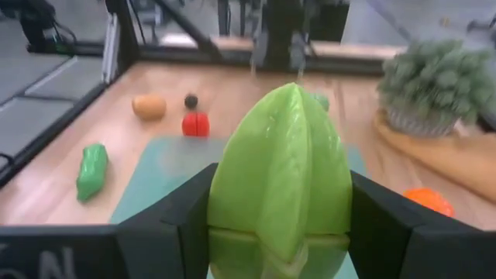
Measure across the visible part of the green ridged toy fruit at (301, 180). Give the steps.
Real size ≈ 4.7 cm
Edge pixels: (212, 180), (351, 180)
Size in pixels = 351 − 212 = 139 px
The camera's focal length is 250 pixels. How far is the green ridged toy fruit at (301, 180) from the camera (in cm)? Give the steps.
Distance from the camera = focal length × real size / size in pixels = 250 × 4.7 / 139 = 8.5 cm
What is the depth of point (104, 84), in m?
0.531
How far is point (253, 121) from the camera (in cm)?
8.8
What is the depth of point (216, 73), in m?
0.576
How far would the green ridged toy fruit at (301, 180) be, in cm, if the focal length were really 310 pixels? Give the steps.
Distance from the camera = focal length × real size / size in pixels = 310 × 4.7 / 139 = 10.5 cm
